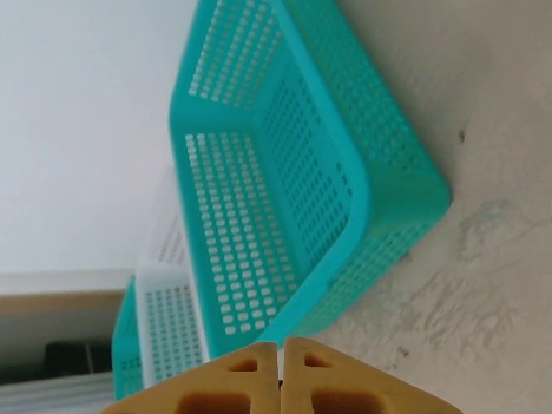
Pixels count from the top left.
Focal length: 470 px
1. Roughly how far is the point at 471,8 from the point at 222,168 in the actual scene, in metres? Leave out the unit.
0.315
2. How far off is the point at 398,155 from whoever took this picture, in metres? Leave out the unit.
0.292
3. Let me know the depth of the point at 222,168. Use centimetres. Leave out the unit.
53.4
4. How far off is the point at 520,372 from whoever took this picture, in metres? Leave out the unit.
0.262
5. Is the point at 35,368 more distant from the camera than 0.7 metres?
yes
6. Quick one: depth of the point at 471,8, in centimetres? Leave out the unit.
29.5
